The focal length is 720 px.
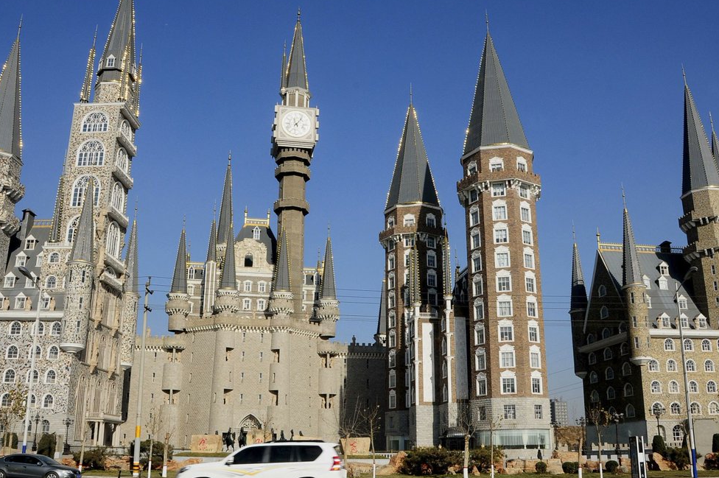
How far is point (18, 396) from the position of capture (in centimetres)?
6539

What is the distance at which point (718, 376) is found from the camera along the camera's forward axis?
78.6m

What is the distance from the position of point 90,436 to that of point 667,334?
208 feet

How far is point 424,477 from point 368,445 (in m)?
33.0

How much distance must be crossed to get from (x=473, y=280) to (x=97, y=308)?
40.9 m

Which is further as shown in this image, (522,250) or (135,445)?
(522,250)

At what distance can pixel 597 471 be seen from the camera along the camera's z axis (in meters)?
50.0

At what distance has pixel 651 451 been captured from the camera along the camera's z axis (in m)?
56.6

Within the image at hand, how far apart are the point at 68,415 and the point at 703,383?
218 ft

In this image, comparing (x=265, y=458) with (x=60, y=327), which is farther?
(x=60, y=327)

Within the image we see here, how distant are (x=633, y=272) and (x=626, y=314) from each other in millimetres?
4716

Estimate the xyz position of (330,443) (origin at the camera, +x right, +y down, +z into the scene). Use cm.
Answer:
(-89, 627, 2205)

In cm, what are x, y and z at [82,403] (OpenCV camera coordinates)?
(-2872, 1701, 7431)

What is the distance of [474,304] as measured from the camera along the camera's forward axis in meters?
78.0

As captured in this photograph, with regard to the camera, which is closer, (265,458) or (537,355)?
(265,458)

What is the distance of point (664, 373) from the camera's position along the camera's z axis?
77.2 metres

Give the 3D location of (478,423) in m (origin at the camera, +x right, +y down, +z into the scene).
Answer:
(12.16, 18.82, 73.77)

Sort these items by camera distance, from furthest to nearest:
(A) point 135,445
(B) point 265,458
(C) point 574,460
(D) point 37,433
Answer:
(D) point 37,433, (C) point 574,460, (A) point 135,445, (B) point 265,458

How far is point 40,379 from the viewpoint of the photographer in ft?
239

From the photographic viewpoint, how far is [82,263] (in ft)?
243

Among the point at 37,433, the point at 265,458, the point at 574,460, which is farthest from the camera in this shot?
the point at 37,433

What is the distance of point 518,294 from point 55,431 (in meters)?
48.3

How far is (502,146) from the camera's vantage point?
78644mm
